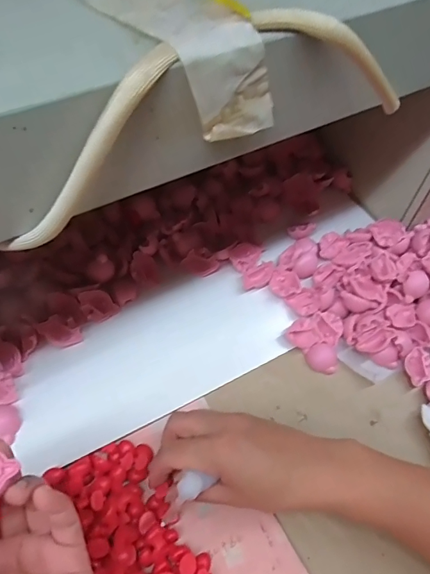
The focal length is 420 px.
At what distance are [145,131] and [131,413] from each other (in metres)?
0.27

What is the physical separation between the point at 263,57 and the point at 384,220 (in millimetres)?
306

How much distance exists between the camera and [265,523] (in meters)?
0.33

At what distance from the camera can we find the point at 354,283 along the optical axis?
0.41 meters

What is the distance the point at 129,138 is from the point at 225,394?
25.7 centimetres

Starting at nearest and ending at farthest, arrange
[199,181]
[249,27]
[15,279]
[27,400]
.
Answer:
[249,27] → [27,400] → [15,279] → [199,181]

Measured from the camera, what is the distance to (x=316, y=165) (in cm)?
50.9

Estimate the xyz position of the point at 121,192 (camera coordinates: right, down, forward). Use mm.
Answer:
(-47, -47, 220)

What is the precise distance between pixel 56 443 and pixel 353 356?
285 mm

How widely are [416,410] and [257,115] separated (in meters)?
0.30

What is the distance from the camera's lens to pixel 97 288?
16.24 inches

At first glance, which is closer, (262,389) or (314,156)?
(262,389)

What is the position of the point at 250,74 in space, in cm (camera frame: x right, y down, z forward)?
(1.7, -10.0, 20.9)

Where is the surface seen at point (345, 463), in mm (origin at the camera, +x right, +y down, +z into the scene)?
(92, 125, 288)

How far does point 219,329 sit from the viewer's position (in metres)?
0.43

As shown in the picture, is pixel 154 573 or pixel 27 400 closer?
pixel 154 573

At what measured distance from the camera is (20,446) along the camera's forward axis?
1.120ft

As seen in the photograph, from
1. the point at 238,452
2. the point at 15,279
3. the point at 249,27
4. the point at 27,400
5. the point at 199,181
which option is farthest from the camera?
the point at 199,181

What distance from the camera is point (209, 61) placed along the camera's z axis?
19.3 cm

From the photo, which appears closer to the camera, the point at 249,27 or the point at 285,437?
the point at 249,27

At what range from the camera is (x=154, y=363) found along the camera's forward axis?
0.41 metres

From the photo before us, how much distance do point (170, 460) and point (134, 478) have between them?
5.9 centimetres

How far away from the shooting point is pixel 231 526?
0.33m
